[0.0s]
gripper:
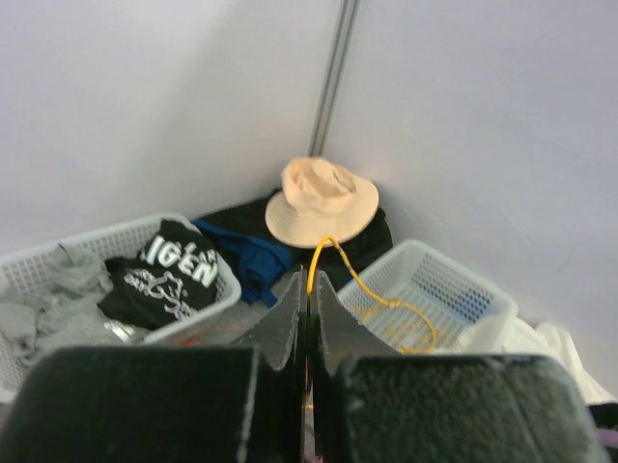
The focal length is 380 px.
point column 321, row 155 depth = 101.5 cm
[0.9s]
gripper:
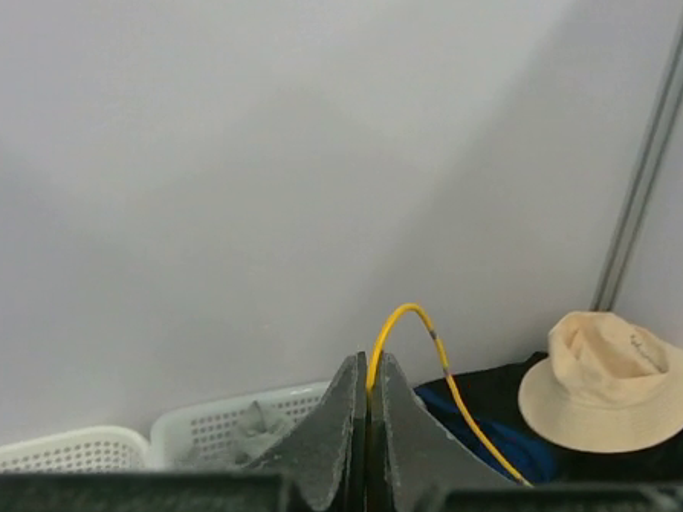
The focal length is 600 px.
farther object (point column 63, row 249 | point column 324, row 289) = Point column 324, row 289
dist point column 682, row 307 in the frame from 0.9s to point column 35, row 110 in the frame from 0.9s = 88.4 cm
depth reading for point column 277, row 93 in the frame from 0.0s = 81.8 cm
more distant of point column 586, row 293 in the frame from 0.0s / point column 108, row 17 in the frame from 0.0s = Point column 586, row 293 in the frame from 0.0s
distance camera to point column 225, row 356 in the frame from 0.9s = 79.4 cm
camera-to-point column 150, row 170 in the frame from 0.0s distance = 71.2 cm
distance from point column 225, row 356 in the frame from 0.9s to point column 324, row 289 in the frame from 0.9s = 15.8 cm
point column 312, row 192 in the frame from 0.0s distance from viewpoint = 83.3 cm
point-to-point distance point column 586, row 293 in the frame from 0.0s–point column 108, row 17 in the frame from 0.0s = 88.5 cm
